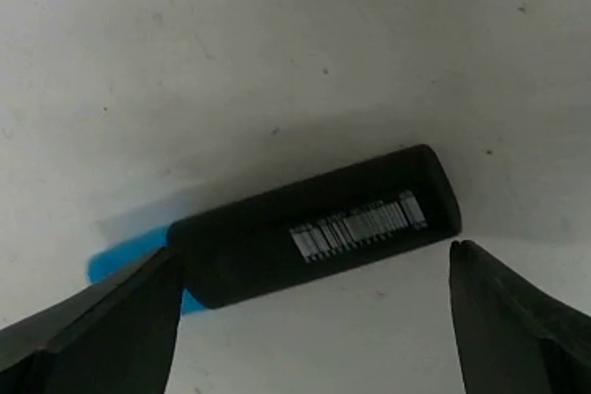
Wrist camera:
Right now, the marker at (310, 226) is 0.9 cm from the gripper tips.
